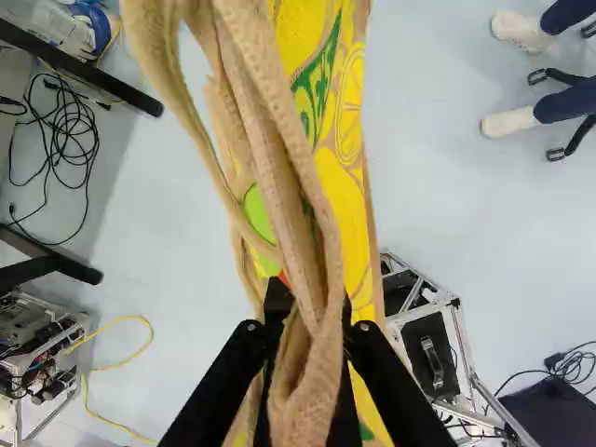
Comparing point [186, 409] with point [423, 115], the nearer to the camera is point [186, 409].
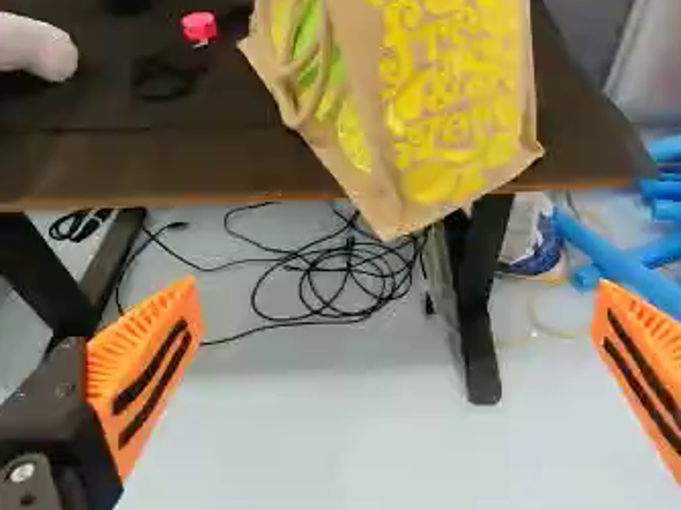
Comparing the dark table @ [13, 145] with the tan bag @ [433, 33], the nearer to the camera is the tan bag.
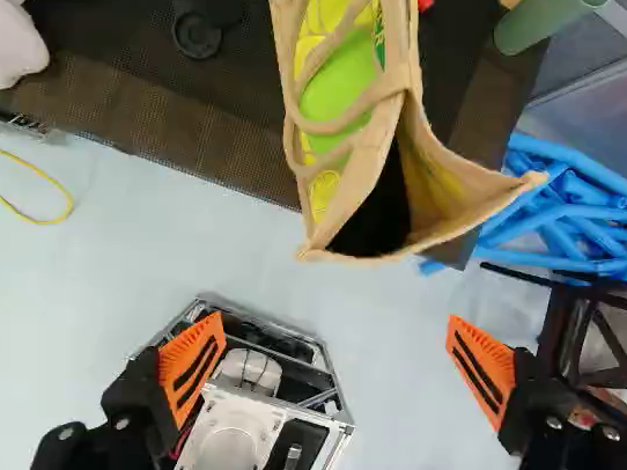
Comparing point [460, 460] with point [122, 2], the nearer to the camera is point [122, 2].
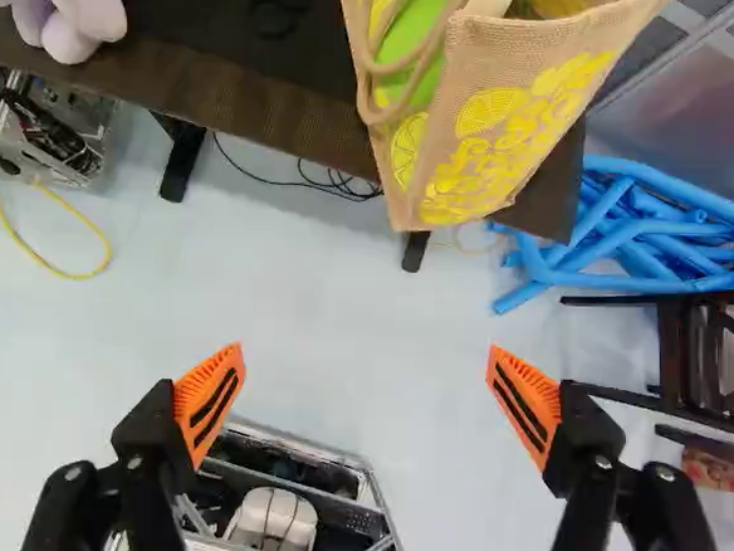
Comparing the bag @ [505, 131] with the table @ [268, 107], the nearer to the camera is the bag.
